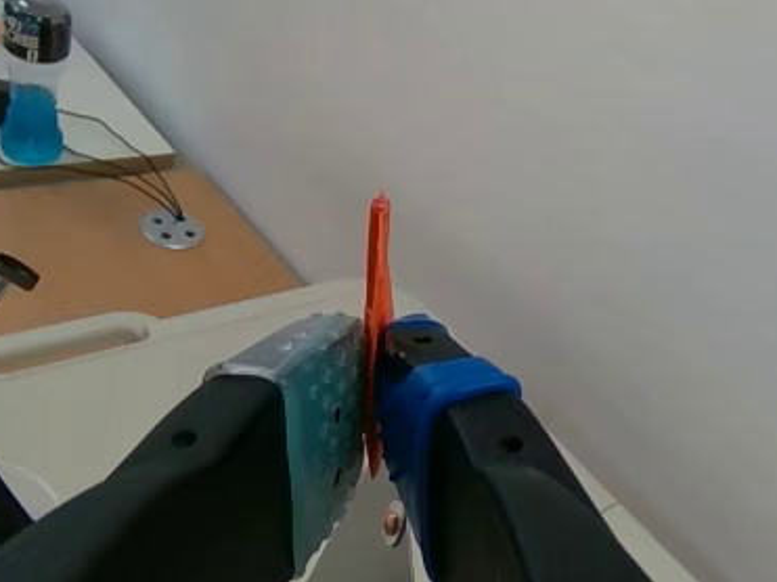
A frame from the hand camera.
With pixel rows counted downward from the top edge, which has the smaller row number, the bottle at (36, 24) or the blue liquid? The bottle.
Going by the picture, should the blue liquid be shifted right or left to make it less off-centre? Right.
A card covers exactly one half of the image, right or left. Which half must it be if the metal plate at (162, 229) is showing? Right.
Suppose the gripper picks items starting from the bottom of the frame and working up. Which of the bottle at (36, 24) or the blue liquid does it pick first? The blue liquid.
